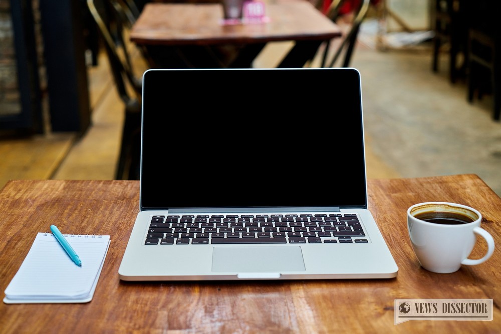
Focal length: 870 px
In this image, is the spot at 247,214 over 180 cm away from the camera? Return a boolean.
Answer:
False
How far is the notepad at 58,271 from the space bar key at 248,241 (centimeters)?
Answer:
23.4
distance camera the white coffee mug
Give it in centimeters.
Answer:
99.9
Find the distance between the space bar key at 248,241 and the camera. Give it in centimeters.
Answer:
109.1
